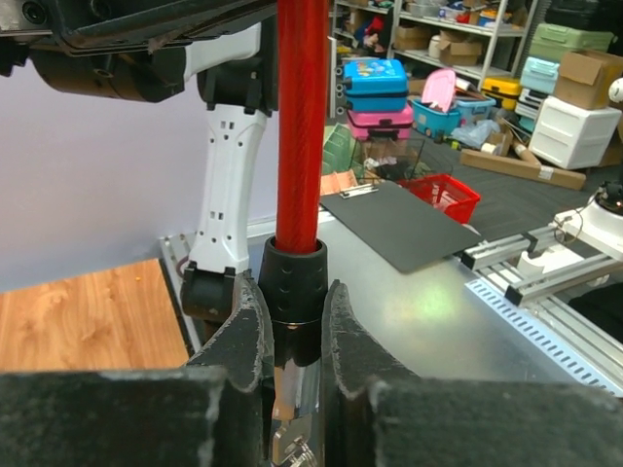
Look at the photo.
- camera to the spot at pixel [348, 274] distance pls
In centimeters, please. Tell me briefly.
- Roughly 74.7 cm from the viewpoint.
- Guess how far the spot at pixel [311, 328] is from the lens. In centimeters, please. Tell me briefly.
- 13.3 cm.
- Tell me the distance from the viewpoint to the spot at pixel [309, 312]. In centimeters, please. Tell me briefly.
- About 13.1 cm.
